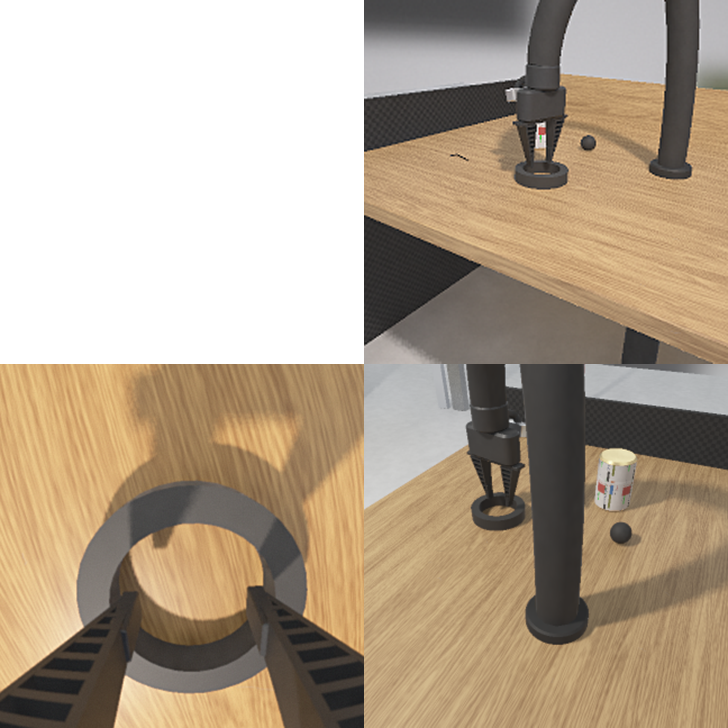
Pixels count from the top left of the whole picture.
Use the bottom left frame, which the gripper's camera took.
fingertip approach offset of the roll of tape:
0.7 cm
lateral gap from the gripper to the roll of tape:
left: 0.4 cm
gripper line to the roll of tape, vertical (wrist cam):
up: 3.9 cm
